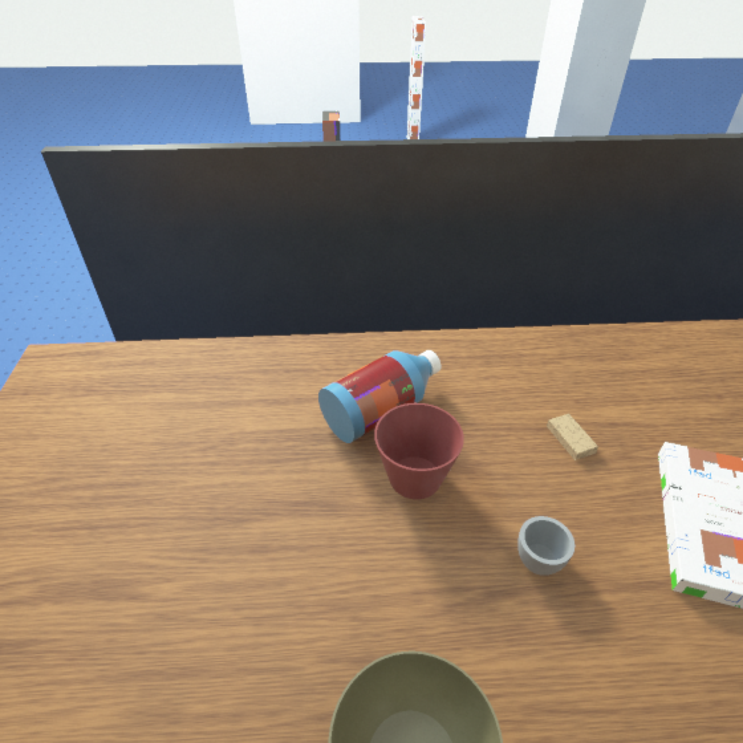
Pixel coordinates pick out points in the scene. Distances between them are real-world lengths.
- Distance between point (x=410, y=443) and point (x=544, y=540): 16.8 centimeters
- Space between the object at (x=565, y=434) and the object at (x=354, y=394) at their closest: 14.0 centimeters
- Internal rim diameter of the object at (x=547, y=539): 4.1 centimeters
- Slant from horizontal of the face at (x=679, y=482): 0°
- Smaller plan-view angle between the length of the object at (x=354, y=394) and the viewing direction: 51°
